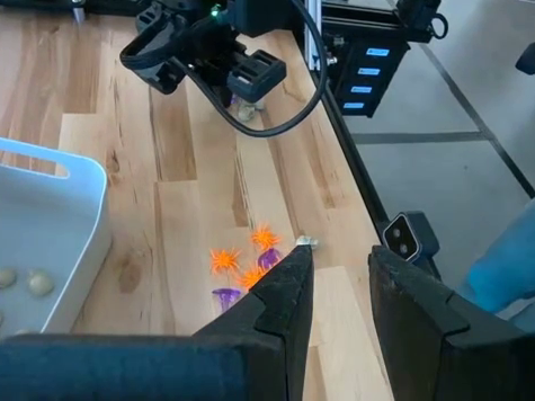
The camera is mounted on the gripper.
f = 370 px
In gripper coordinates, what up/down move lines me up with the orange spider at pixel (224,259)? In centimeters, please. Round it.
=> down by 11
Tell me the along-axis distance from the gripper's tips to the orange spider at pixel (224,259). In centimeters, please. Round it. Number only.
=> 21
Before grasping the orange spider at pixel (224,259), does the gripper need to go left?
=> Yes
